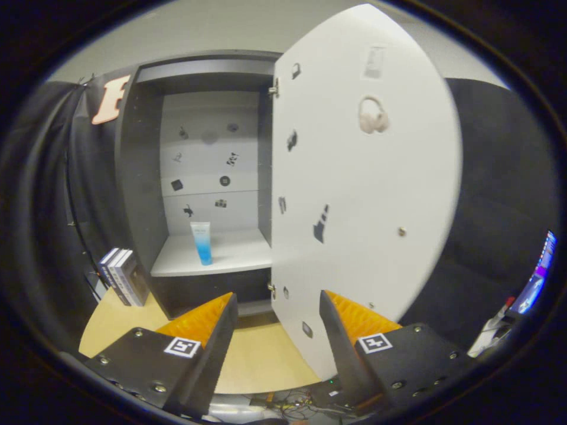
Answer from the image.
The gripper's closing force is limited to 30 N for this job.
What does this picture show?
A robot gripper faces an open cabinet with a blue and white tube on its shelf.
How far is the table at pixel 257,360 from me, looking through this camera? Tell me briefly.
Roughly 41.7 cm from the viewpoint.
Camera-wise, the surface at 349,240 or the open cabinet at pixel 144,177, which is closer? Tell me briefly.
Should be the surface at 349,240.
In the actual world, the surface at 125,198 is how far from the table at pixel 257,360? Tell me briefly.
About 62.1 cm, straight-line.
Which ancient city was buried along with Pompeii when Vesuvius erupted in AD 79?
Herculaneum
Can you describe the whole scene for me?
A gripper with two orange-lined fingers is in front of a dark-framed cabinet whose white door is open. A blue and white tube stands on the shelf inside, and some books stand on a light wood surface to the left. Dark cloth hangs on both sides.
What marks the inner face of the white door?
It is scattered with small pictures of objects, including a pair of headphones.
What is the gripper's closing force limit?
30 N
